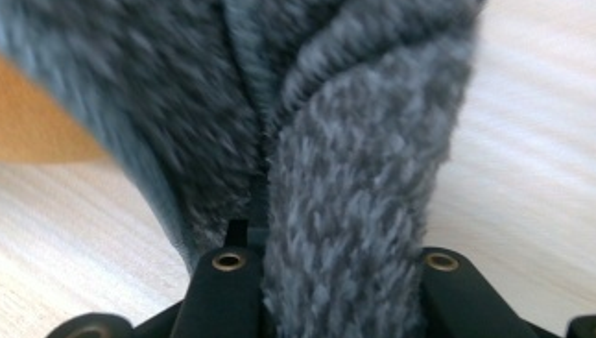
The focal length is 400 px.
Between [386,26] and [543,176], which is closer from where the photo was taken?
[386,26]

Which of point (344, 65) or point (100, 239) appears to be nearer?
point (344, 65)

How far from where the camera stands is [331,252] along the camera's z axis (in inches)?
2.68

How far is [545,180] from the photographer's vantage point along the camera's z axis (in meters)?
0.120

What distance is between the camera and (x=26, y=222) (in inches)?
5.08

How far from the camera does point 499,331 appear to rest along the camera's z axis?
5.9cm

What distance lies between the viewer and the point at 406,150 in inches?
2.86

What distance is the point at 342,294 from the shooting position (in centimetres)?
6.6

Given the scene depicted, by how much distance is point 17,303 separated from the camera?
0.124 metres

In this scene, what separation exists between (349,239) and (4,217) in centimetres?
12.4

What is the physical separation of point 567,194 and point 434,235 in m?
0.039

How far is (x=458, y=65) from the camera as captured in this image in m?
0.078

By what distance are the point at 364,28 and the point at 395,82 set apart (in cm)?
1.3

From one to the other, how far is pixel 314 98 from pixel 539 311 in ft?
0.291

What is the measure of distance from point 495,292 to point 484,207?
2.18 inches

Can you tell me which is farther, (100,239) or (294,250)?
(100,239)

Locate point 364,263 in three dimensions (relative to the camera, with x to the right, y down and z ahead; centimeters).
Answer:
(1.1, 1.6, 6.7)

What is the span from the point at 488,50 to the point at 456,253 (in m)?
0.077

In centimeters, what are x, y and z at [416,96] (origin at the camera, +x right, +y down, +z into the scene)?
(2.2, -1.3, 7.5)

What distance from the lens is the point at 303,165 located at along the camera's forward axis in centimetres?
7.5

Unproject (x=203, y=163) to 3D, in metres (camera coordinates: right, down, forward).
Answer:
(-0.024, -0.001, 0.100)
